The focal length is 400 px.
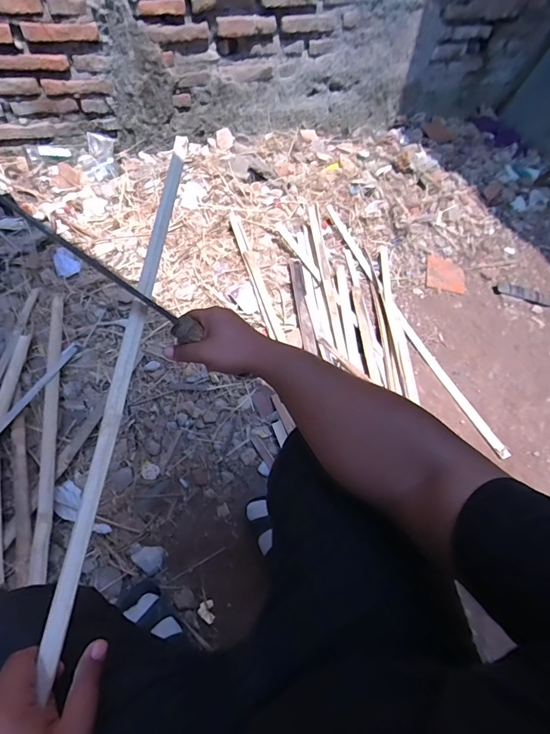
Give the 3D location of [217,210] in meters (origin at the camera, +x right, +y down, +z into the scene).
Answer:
(-0.190, -0.514, 1.299)

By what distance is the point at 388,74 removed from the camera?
5.621 feet

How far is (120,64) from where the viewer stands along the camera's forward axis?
49.55 inches

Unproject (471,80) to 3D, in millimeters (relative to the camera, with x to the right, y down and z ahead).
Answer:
(994, -1451, 2003)

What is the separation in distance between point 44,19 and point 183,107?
0.449 meters

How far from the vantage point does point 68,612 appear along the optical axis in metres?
0.349

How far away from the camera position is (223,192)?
4.408ft

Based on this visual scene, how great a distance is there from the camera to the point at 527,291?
4.295 feet

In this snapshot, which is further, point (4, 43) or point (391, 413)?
point (4, 43)

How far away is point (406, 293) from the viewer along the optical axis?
1255mm

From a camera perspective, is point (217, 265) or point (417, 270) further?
point (417, 270)

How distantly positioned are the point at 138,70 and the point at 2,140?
19.98 inches

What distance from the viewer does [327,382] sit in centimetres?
44.1

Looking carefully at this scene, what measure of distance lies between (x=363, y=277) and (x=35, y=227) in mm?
993

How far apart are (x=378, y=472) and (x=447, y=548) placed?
86 mm

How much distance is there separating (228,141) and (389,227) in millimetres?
733

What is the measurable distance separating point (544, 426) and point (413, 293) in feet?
1.710

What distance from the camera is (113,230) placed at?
1227 millimetres

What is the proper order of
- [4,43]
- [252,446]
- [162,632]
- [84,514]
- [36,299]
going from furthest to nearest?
[4,43] → [36,299] → [252,446] → [162,632] → [84,514]

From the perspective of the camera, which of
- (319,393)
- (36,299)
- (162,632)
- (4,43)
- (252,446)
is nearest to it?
(319,393)

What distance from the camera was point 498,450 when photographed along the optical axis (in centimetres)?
96.5

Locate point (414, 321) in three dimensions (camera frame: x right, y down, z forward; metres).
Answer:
(0.415, -0.135, 1.181)

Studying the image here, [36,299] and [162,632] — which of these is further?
[36,299]
